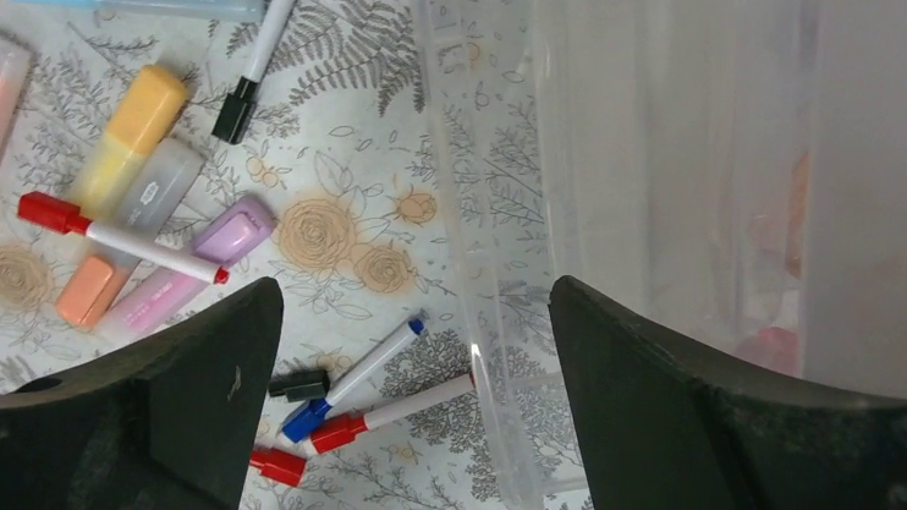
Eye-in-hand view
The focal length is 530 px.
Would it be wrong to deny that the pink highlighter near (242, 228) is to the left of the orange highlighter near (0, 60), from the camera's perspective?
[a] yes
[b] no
b
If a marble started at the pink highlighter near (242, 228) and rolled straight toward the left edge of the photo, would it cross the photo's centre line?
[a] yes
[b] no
b
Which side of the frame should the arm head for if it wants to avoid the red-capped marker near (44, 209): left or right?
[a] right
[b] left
a
